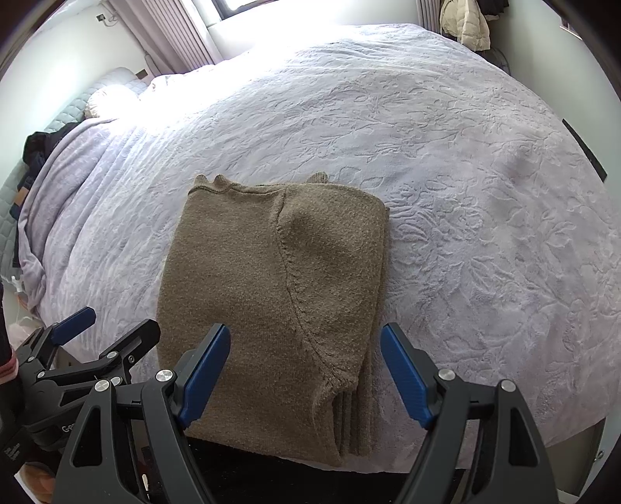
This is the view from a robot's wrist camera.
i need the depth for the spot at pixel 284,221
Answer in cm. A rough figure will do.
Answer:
Approx. 19 cm
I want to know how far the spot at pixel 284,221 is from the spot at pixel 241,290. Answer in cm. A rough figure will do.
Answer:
Approx. 7 cm
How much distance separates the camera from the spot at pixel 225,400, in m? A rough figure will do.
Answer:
Approx. 0.14 m
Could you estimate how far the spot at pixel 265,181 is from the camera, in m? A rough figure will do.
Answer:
Approx. 0.30 m
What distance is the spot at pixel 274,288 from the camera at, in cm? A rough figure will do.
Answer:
Approx. 17 cm
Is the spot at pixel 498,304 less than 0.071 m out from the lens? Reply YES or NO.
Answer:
NO
